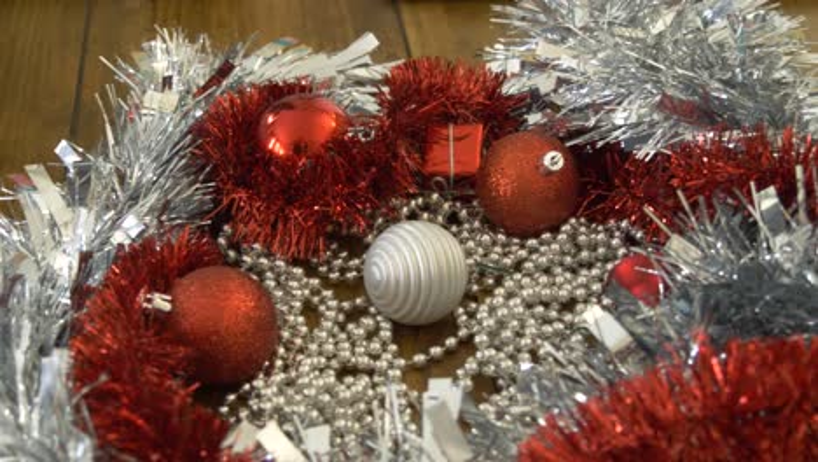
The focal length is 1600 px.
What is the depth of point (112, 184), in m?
0.903
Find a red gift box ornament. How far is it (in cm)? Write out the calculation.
Location: (453, 151)
Edge pixels: (423, 170), (481, 132)
Span in pixels = √((481 − 423)² + (170 − 132)²) = 69 px
Physical span ≈ 4.2 cm
Distance from the camera = focal length × physical span ÷ span in pixels = 1600 × 4.2 ÷ 69 = 97.4 cm
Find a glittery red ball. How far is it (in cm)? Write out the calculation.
Location: (222, 324)
Edge pixels: (196, 270), (250, 377)
Span in pixels = √((250 − 196)² + (377 − 270)²) = 120 px
Physical span ≈ 6.3 cm
Distance from the camera = focal length × physical span ÷ span in pixels = 1600 × 6.3 ÷ 120 = 84.0 cm
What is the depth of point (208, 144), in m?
0.940
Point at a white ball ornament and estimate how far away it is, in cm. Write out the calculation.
Location: (415, 272)
Edge pixels: (369, 249), (462, 298)
Span in pixels = √((462 − 369)² + (298 − 249)²) = 105 px
Physical span ≈ 5.8 cm
Distance from the camera = focal length × physical span ÷ span in pixels = 1600 × 5.8 ÷ 105 = 88.4 cm
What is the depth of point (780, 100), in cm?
92.1
